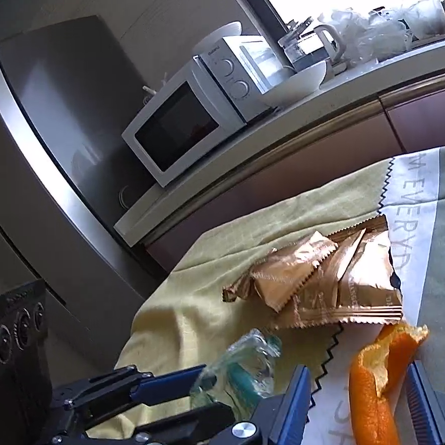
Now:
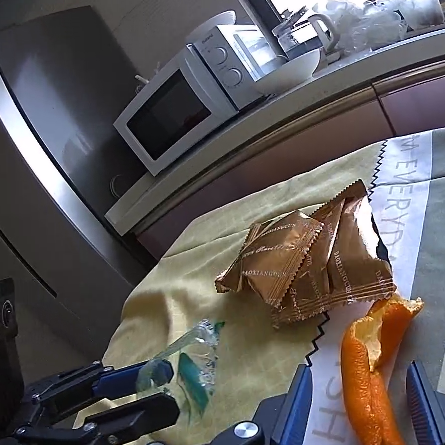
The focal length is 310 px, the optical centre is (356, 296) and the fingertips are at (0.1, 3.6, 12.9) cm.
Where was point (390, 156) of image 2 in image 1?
[397, 176]
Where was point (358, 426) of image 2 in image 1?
out of view
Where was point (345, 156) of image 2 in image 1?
[353, 174]
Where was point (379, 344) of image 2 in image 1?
[386, 372]
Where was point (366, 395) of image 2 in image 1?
[373, 422]
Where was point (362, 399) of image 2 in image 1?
[369, 426]
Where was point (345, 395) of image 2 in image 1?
[353, 420]
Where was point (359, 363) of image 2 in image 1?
[367, 390]
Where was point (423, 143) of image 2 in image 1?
[430, 162]
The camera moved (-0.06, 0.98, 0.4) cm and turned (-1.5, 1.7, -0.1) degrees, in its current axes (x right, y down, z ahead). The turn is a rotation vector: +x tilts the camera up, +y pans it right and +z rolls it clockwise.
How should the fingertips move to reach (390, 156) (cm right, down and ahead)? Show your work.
Same point in image 1: (397, 176)
Lens distortion: too large to triangulate
Estimated depth ≈ 26.1 cm
Right of the camera ≈ 3.1 cm
Down from the camera ≈ -12.7 cm
From the fingertips = (right, down, depth) - fingertips = (3.1, -12.7, 26.1) - (0.1, 3.6, 12.9) = (3.0, -16.3, 13.2) cm
Would the fingertips close on that exact spot? no
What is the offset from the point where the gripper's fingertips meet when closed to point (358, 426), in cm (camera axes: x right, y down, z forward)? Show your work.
Same point in image 1: out of view, so can't triangulate
Estimated depth ≈ 11.2 cm
Right of the camera ≈ 0.1 cm
Down from the camera ≈ 5.0 cm
From the fingertips = (right, down, depth) - fingertips = (0.1, 5.0, 11.2) - (0.1, 3.6, 12.9) = (0.0, 1.4, -1.7) cm
Would the fingertips close on that exact spot? yes
